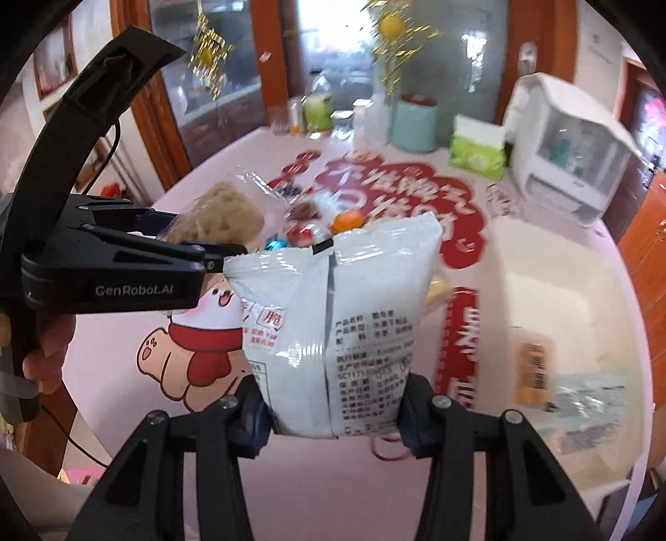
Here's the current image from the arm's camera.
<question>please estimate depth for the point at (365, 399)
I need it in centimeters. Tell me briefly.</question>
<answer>Somewhere near 8.2 centimeters.</answer>
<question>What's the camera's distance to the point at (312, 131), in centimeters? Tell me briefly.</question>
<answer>Looks like 59.5 centimeters.</answer>
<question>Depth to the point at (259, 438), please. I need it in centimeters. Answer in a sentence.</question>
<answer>The camera is 6.9 centimeters from the point at (259, 438).</answer>
